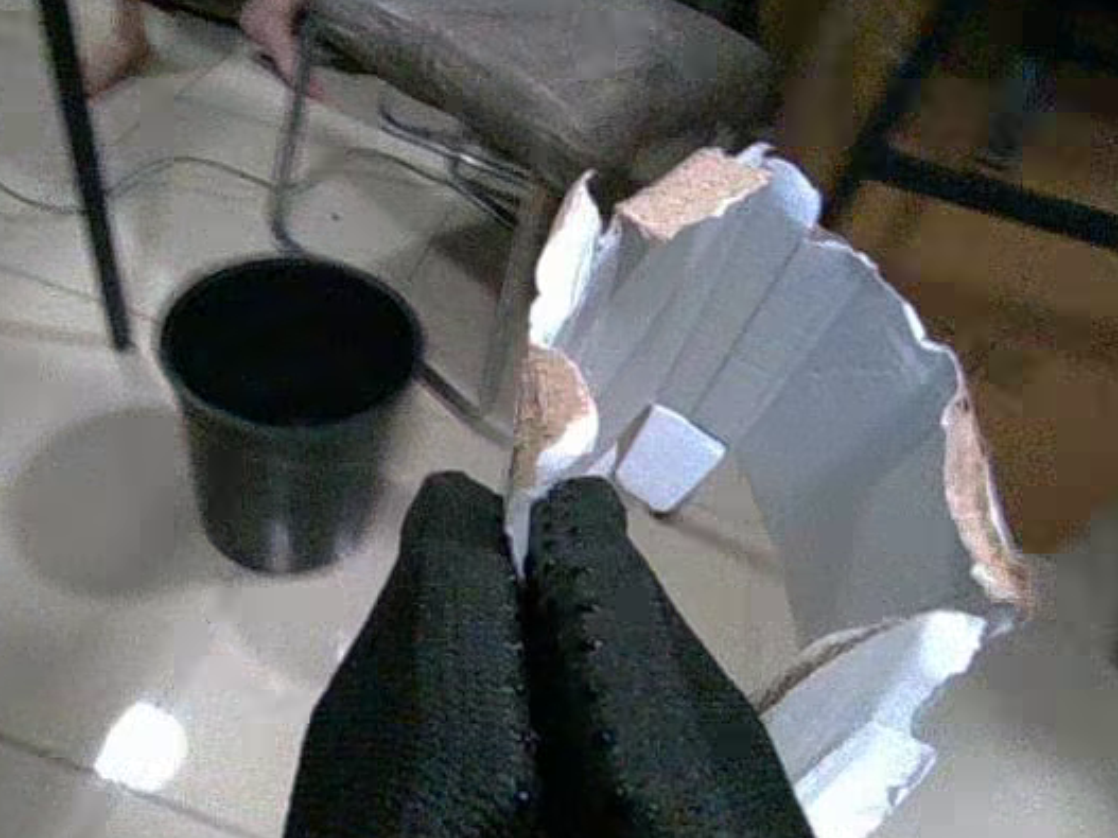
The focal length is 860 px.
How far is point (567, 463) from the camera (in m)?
0.086
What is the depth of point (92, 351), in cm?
104.8
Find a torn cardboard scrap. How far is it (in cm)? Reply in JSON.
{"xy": [707, 325], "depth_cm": 14.8}
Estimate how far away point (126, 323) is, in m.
1.036
